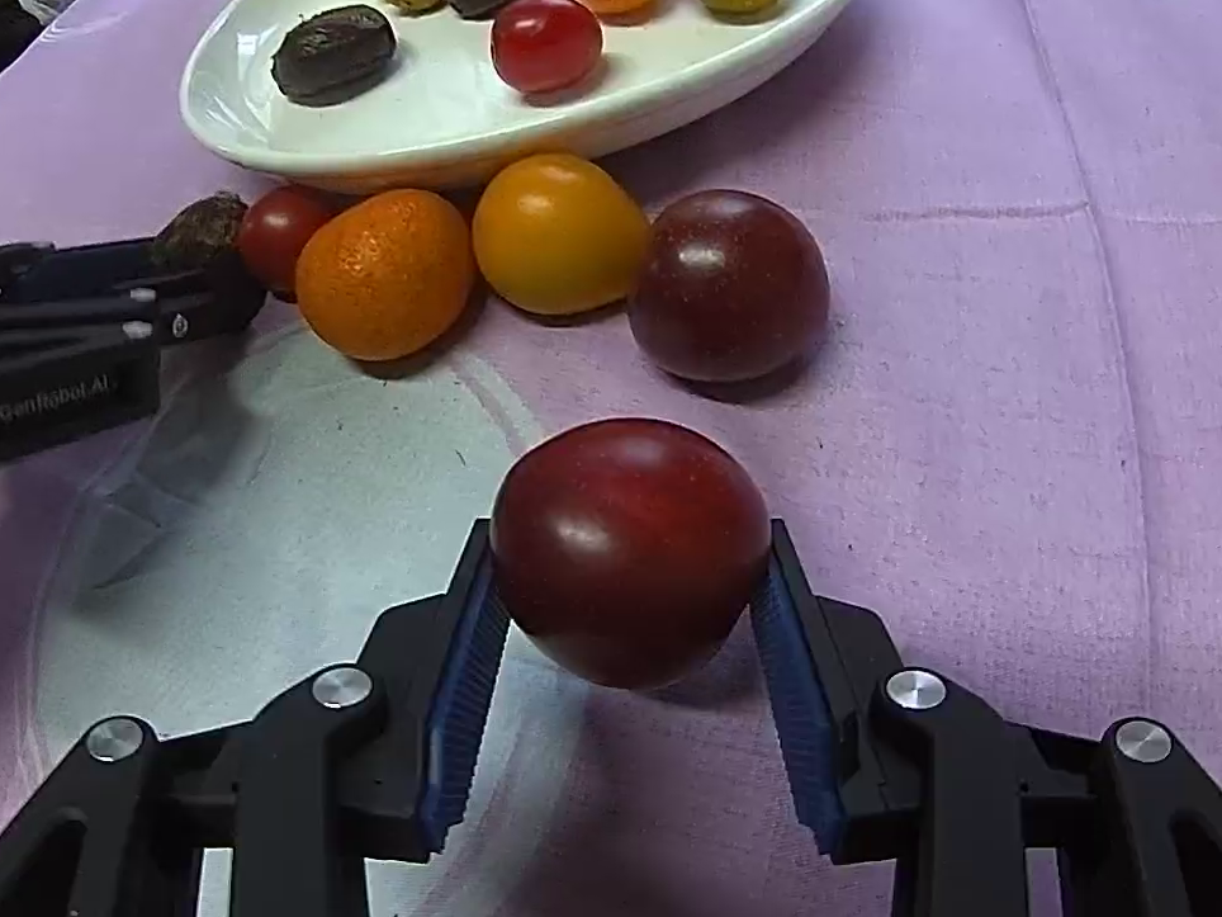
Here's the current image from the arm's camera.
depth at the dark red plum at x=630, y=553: 99 mm
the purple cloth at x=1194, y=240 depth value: 162 mm
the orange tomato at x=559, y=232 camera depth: 168 mm
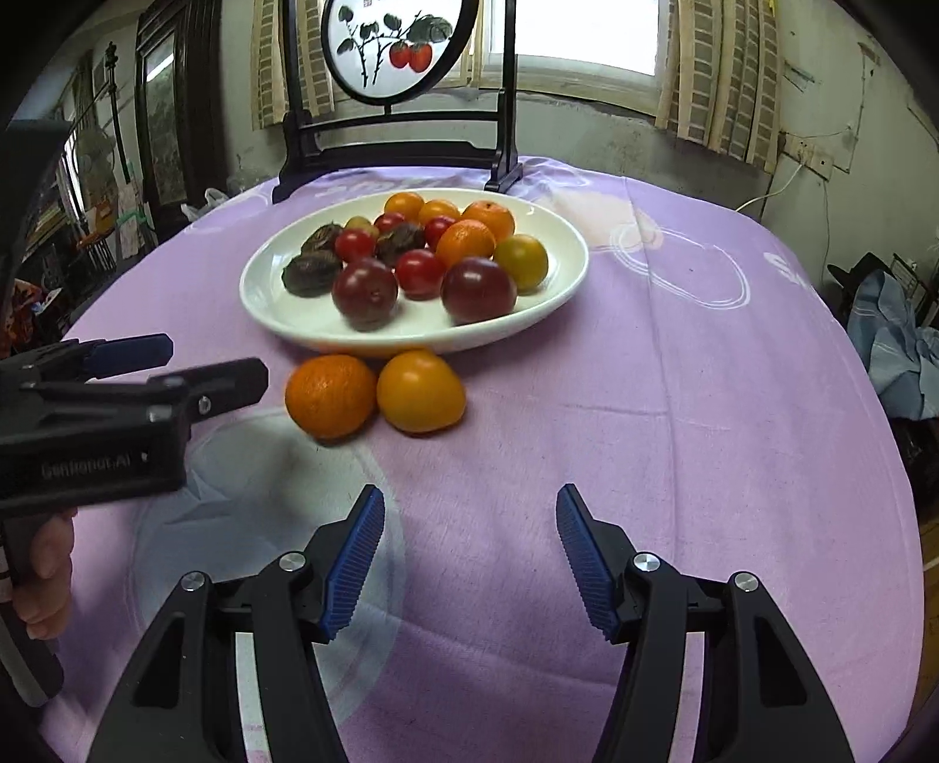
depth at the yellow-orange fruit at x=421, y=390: 156 mm
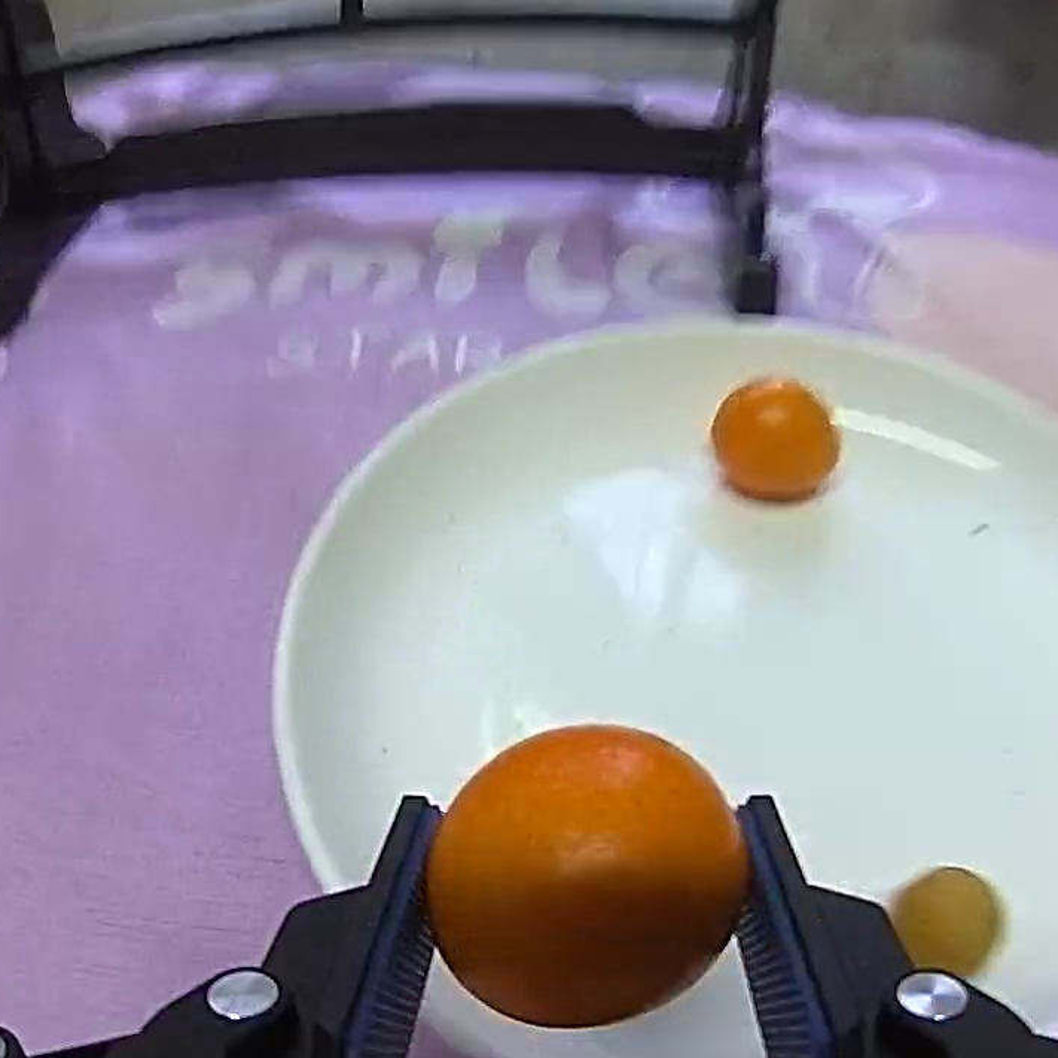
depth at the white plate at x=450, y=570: 249 mm
